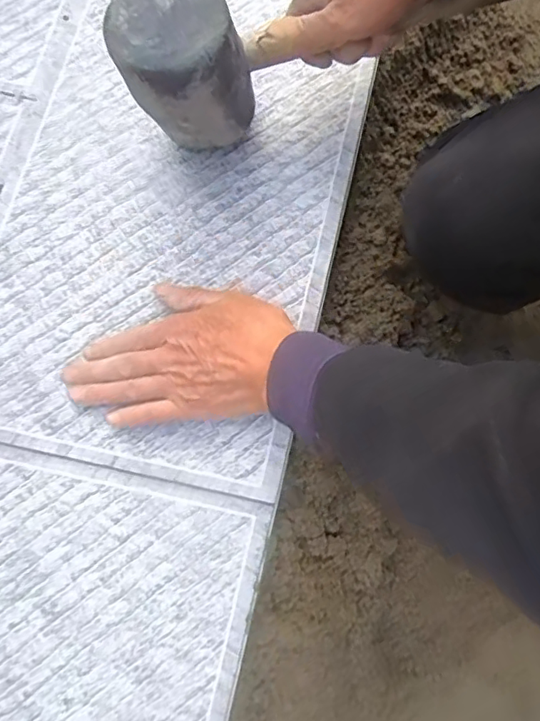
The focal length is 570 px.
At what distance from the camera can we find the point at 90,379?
1.582 feet

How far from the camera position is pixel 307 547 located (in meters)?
0.492

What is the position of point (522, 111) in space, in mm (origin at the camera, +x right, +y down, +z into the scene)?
(197, -194, 404)

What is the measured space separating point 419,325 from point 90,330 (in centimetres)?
30.4

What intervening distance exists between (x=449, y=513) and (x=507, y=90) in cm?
56.6

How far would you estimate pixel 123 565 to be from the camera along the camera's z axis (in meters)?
0.487

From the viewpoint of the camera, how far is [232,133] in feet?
1.560

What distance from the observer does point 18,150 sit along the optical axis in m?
0.526

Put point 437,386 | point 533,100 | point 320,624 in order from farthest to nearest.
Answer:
point 320,624, point 533,100, point 437,386

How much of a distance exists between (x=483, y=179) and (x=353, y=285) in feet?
0.528

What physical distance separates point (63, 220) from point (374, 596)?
42.5cm

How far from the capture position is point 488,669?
588 mm

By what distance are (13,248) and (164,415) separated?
0.203m

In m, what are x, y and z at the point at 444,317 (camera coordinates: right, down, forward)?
(0.178, -0.046, 0.566)

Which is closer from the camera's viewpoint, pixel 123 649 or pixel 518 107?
pixel 518 107

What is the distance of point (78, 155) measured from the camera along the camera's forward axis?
517 millimetres

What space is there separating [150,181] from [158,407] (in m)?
0.200

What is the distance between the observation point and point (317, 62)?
1.420 ft

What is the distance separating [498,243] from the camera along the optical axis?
1.320 ft

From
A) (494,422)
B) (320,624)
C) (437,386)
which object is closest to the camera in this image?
(494,422)

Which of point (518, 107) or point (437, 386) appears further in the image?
point (518, 107)

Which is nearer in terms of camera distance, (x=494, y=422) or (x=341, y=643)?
(x=494, y=422)

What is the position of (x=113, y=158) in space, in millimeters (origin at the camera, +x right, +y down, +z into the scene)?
(-140, -185, 516)
